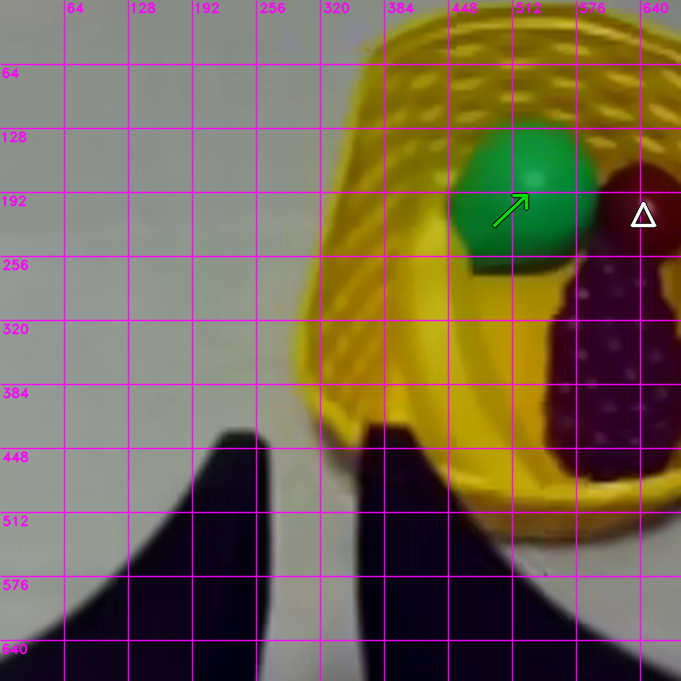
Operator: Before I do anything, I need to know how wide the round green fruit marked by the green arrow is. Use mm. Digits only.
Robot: 67
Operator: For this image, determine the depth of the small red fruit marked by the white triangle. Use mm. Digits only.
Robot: 468
